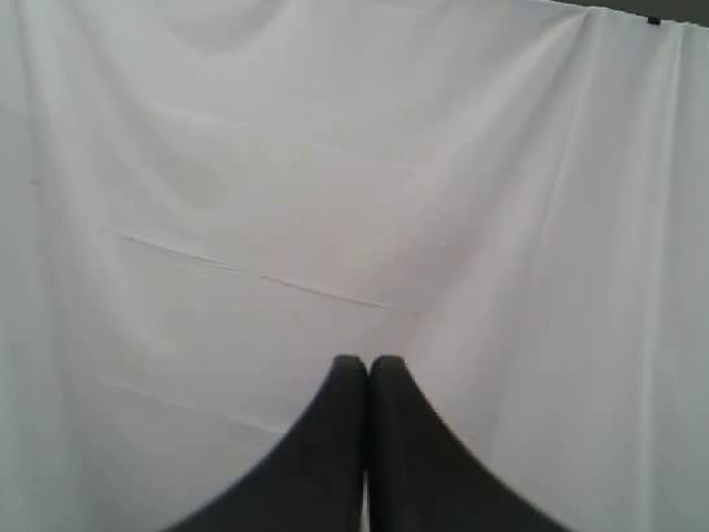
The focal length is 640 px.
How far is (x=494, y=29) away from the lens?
3.293ft

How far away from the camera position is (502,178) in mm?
1000

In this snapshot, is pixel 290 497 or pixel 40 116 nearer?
pixel 290 497

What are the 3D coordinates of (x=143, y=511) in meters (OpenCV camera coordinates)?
(-0.350, 0.407, 1.089)

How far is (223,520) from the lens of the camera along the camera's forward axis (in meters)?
0.067

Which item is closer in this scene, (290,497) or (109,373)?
(290,497)

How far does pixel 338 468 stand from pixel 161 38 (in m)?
1.071

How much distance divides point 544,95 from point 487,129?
107mm

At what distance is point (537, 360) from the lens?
996 mm

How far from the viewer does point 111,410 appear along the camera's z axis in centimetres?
105.6

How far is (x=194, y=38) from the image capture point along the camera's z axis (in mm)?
1028

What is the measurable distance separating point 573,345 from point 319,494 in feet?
3.241

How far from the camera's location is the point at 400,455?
8.4cm

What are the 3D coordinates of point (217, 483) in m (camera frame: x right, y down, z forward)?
(-0.225, 0.358, 1.078)

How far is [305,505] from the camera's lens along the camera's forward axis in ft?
0.232

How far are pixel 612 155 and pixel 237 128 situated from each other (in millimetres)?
589

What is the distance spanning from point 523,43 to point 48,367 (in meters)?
0.912

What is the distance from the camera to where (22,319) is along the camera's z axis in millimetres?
1036

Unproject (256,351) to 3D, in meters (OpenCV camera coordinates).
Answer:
(-0.157, 0.138, 1.035)

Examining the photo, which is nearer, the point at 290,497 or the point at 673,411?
the point at 290,497

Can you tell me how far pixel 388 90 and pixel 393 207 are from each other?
0.614 feet
